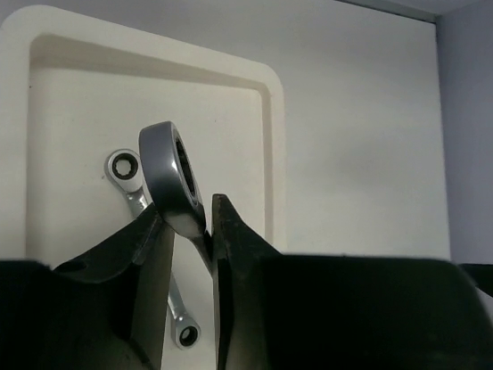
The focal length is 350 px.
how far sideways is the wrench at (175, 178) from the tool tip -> Roughly 0.3 centimetres to the left for the wrench at (175, 178).
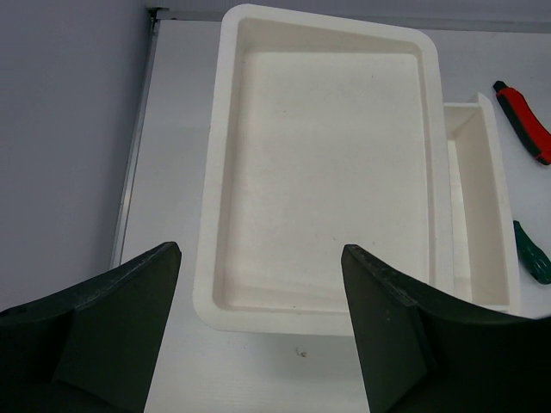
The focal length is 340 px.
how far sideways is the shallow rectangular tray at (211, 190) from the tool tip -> Roughly 4.0 centimetres to the left for the shallow rectangular tray at (211, 190).
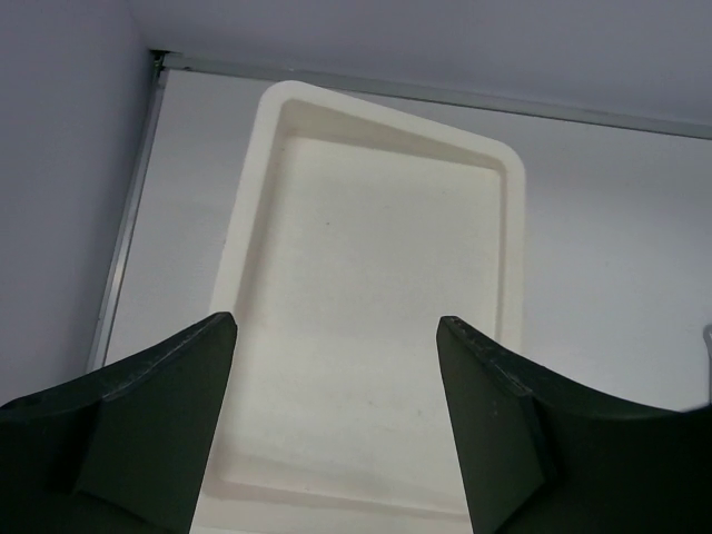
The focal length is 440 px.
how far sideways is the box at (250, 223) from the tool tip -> Roughly 5.6 centimetres to the left for the box at (250, 223).
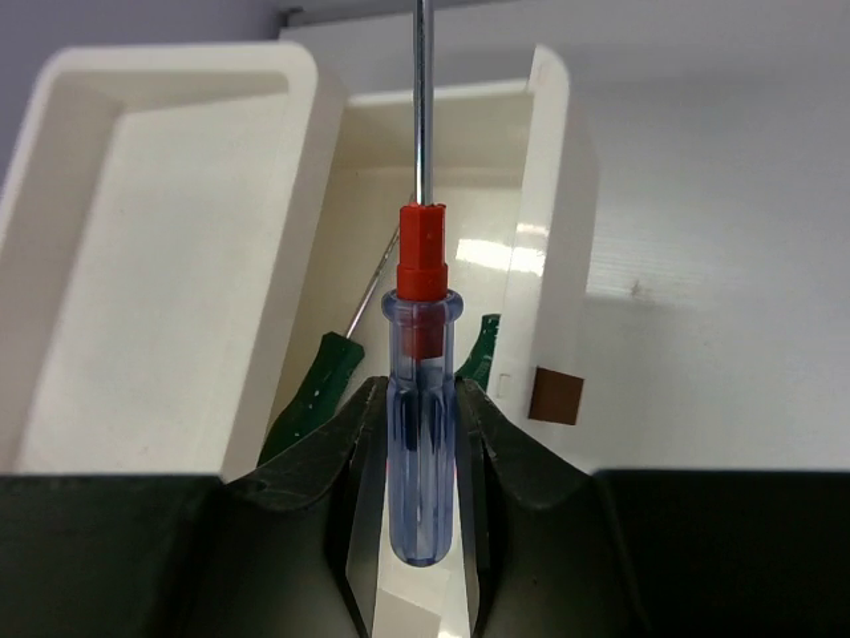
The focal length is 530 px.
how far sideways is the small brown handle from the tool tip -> Roughly 5.3 centimetres to the right for the small brown handle.
